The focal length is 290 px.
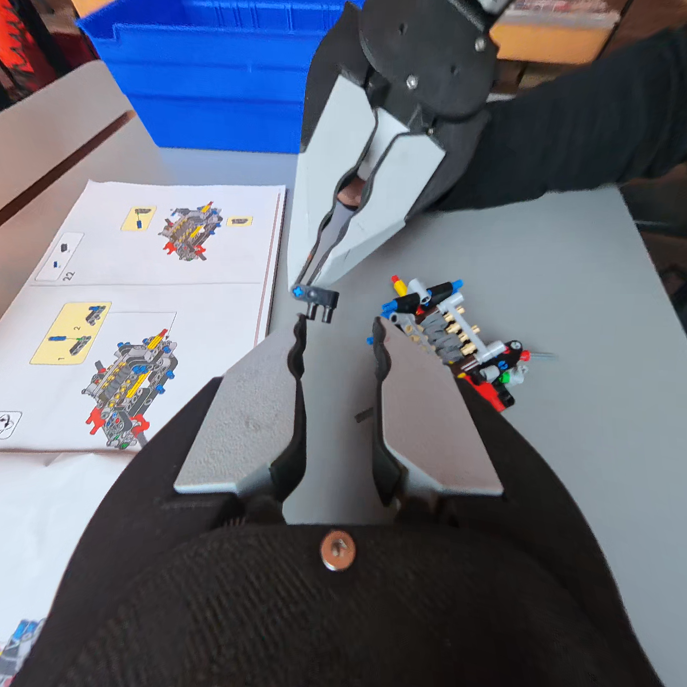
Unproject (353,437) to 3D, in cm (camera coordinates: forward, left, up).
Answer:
(17.5, -0.5, -5.6)

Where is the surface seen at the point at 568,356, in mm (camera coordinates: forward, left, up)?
(205, -156, -9)

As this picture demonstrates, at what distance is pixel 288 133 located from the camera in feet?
1.033

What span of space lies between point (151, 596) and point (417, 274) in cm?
23.8

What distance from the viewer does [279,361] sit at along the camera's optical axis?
0.328 feet

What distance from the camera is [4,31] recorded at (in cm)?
134.4

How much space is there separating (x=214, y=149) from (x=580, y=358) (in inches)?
16.26

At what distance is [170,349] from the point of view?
0.198 meters

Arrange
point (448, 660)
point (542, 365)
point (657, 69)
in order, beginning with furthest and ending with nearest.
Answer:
1. point (657, 69)
2. point (542, 365)
3. point (448, 660)

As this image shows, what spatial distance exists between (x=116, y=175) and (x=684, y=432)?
1.716ft

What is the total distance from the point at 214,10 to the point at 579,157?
1.531 feet

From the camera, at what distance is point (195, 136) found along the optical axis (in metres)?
0.326

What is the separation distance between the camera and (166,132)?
325 millimetres

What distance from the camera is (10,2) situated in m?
1.258

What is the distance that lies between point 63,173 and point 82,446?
1.050ft

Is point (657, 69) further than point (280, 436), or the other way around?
point (657, 69)

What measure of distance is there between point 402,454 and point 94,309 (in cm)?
25.1

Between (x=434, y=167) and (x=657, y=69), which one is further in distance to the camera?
(x=657, y=69)

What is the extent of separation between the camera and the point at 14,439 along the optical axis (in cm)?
16.5

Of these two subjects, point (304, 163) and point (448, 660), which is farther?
point (304, 163)

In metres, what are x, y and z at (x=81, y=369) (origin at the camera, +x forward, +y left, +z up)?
(0.189, 0.171, -0.017)

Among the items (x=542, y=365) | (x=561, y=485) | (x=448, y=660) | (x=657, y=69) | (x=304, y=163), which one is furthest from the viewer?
(x=657, y=69)

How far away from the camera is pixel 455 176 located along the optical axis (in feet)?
0.504
